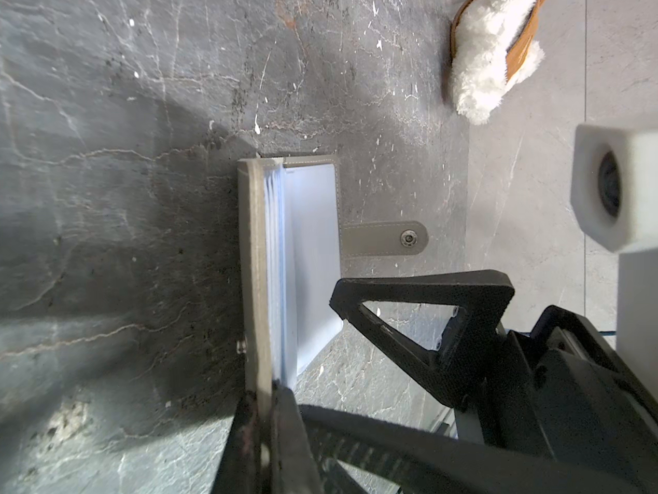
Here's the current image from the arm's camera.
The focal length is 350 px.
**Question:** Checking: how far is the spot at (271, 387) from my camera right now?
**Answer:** roughly 9 cm

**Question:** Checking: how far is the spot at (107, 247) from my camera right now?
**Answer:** roughly 9 cm

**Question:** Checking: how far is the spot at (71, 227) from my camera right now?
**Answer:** roughly 8 cm

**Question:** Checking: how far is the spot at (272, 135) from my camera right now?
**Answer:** roughly 16 cm

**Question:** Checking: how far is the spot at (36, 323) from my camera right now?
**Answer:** roughly 8 cm

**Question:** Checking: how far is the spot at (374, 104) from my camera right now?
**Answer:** roughly 28 cm

